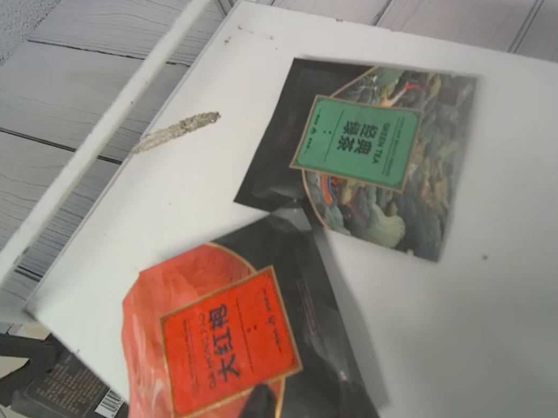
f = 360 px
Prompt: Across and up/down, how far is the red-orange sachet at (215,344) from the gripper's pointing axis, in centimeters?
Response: 3.7 cm to the left / 2.3 cm down

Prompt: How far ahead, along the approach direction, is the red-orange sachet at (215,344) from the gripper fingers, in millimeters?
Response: 34 mm

